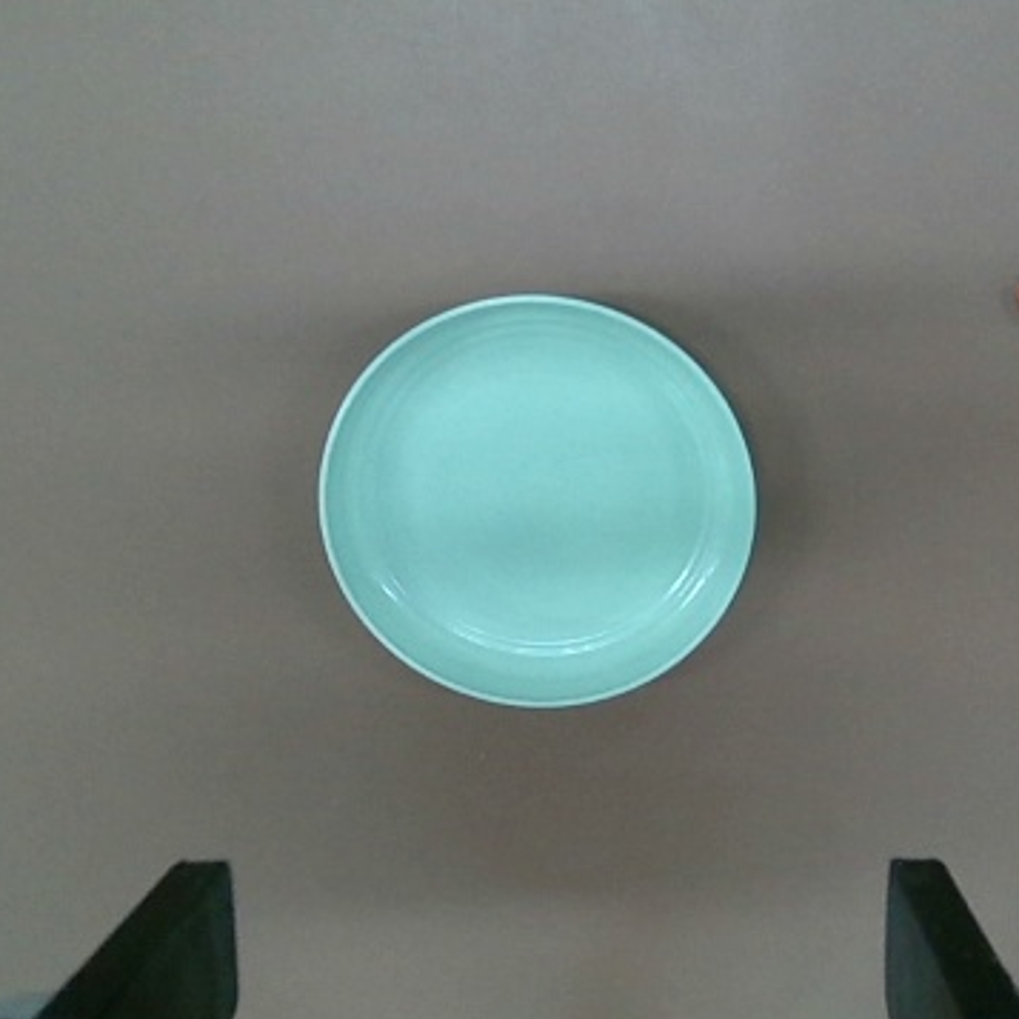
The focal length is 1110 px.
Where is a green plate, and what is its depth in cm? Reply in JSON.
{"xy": [540, 498], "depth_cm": 52.3}
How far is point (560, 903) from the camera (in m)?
0.60
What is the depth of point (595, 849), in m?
0.59
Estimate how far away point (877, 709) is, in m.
0.56
